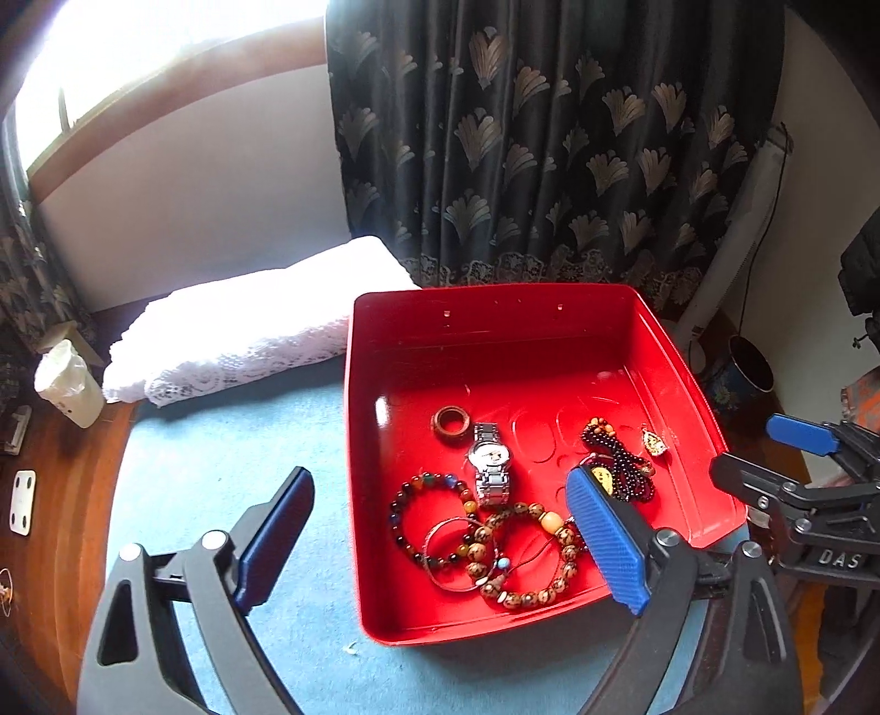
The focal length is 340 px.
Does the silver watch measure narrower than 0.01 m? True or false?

False.

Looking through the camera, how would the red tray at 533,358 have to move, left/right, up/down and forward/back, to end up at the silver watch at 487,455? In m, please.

Left by 0.052 m, down by 0.069 m, back by 0.076 m.

